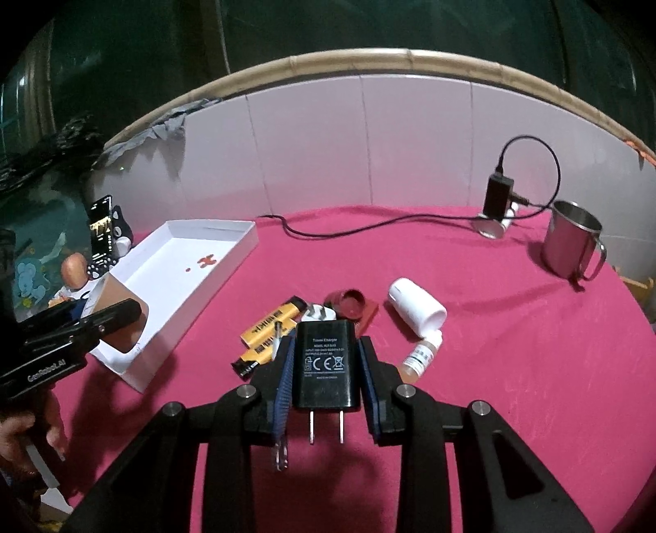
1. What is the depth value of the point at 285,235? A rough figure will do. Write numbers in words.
forty-two centimetres
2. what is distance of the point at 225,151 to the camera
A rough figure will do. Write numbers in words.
forty-one centimetres
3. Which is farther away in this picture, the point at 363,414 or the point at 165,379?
the point at 165,379
